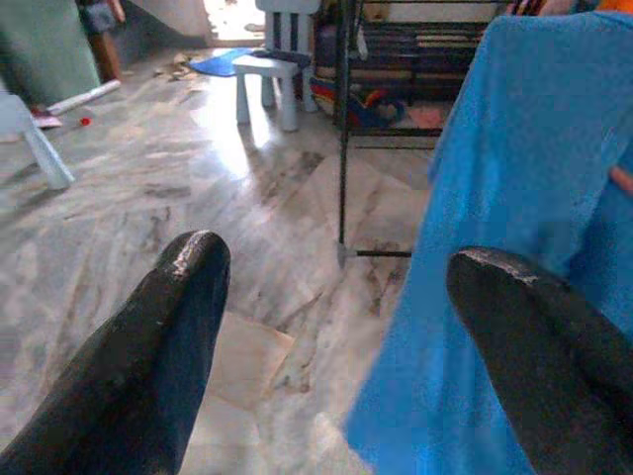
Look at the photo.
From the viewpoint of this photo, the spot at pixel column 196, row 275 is 7.9 cm away.
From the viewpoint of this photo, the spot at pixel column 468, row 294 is 9.5 cm away.
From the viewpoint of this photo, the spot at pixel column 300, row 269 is 115.8 cm away.
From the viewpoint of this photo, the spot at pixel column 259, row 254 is 120.2 cm away.
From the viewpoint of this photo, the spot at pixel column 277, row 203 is 140.0 cm away.
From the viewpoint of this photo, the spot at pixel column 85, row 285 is 110.1 cm away.
